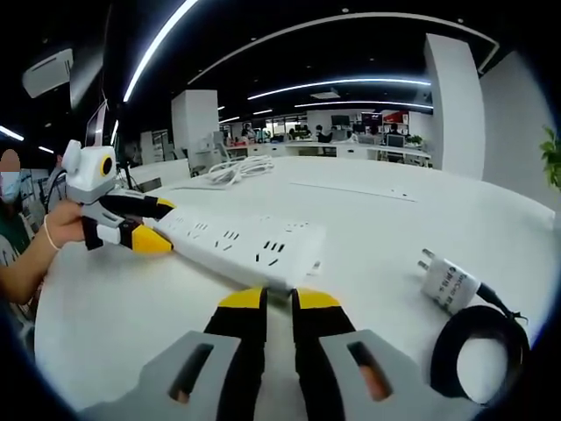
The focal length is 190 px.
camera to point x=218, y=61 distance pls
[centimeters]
approximately 273.2 cm
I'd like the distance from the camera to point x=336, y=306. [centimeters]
approximately 8.3 cm
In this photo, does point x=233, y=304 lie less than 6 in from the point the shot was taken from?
yes
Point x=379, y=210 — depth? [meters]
approximately 0.263 m
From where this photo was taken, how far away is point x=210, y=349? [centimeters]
approximately 5.2 cm
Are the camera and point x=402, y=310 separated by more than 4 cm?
yes
